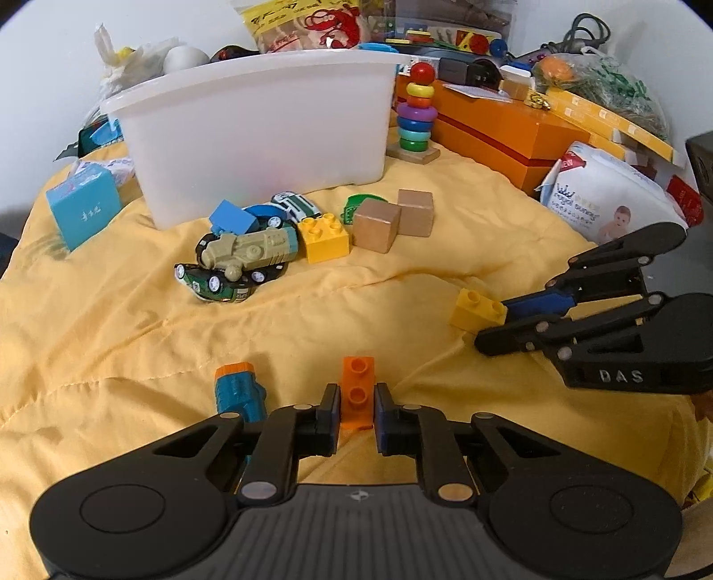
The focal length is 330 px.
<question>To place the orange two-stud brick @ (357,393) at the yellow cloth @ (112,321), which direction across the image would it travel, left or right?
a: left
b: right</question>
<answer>a</answer>
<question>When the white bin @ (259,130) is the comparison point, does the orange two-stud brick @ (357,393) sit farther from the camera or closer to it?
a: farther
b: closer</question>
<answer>b</answer>
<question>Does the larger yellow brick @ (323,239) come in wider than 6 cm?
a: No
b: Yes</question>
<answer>a</answer>
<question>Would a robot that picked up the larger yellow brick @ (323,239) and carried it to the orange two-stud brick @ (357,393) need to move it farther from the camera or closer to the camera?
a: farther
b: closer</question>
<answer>b</answer>
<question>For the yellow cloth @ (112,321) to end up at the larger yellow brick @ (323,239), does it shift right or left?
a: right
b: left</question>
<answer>a</answer>
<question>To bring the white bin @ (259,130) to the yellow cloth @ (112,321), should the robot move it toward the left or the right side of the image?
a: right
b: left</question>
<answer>b</answer>
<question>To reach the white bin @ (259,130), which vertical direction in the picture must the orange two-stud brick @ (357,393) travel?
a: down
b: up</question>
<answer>b</answer>
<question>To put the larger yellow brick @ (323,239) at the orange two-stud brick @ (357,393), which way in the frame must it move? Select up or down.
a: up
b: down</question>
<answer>b</answer>
